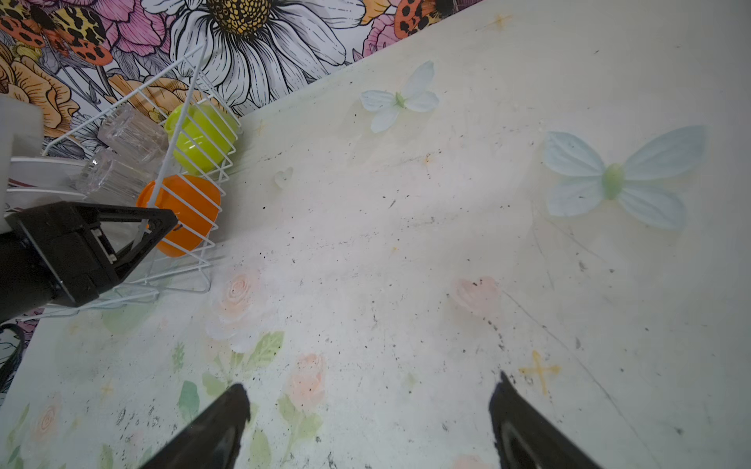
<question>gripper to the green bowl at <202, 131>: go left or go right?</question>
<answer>Left.</answer>
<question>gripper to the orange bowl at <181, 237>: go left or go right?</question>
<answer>Left.</answer>
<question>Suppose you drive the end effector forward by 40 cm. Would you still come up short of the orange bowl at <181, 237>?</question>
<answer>No.</answer>
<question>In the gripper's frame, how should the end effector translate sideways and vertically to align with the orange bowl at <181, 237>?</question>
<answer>0.235 m to the left, 0.051 m down.</answer>
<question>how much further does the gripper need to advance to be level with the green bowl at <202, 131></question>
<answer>0.360 m.</answer>
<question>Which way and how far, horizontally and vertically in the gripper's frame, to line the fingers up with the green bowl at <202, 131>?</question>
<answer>0.240 m to the left, 0.058 m up.</answer>
